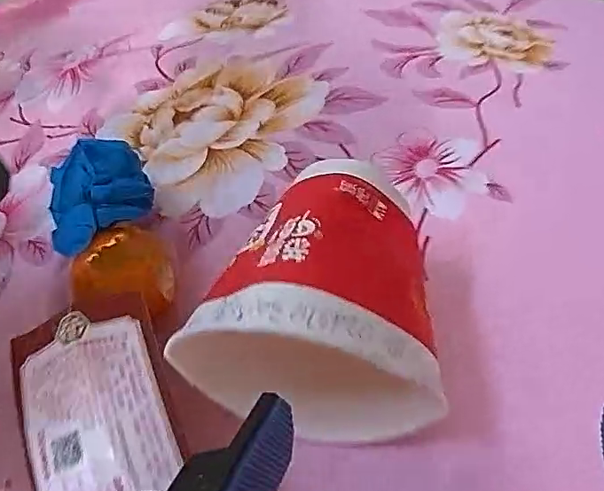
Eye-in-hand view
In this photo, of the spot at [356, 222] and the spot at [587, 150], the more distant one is the spot at [587, 150].
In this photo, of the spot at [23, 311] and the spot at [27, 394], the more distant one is the spot at [23, 311].
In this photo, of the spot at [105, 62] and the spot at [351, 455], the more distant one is the spot at [105, 62].
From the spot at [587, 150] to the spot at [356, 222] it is 166 mm.
